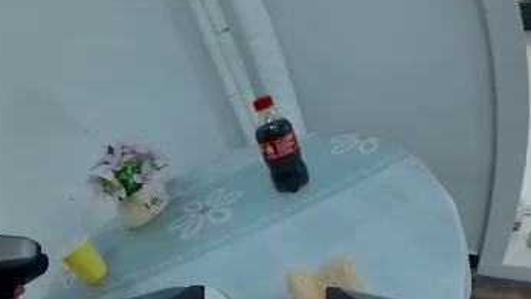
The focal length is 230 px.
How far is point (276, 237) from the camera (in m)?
0.302
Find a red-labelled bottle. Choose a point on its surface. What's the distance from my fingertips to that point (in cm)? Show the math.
Where the fingertips would meet: pixel (245, 287), depth ≈ 10.7 cm
Red-labelled bottle: pixel (276, 139), depth ≈ 34.4 cm
Ahead = object depth - fingertip depth = 34.4 - 10.7 = 23.7 cm
Right of the fingertips ≈ 3.2 cm
Down from the fingertips ≈ -11.3 cm
Total distance = √(ahead² + right² + down²) = √(23.7² + 3.2² + (-11.3)²) = 26.5 cm
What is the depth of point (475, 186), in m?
0.593
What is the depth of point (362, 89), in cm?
65.5
